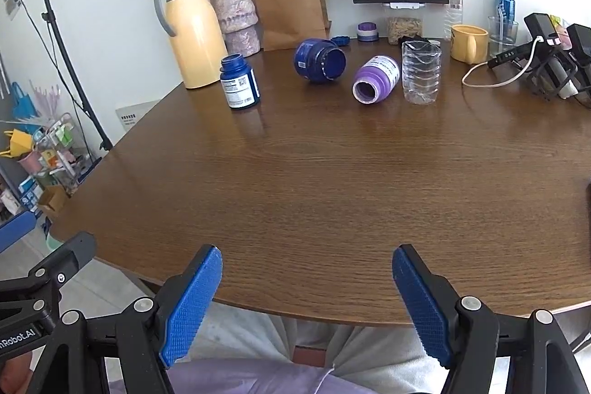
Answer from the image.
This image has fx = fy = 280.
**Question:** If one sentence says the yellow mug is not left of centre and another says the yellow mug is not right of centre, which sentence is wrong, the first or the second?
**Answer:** the second

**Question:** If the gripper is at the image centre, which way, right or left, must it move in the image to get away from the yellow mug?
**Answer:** left

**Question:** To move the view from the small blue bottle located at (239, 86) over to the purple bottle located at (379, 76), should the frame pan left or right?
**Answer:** right

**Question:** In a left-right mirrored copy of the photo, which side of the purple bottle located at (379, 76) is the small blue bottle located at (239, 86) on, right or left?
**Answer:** right

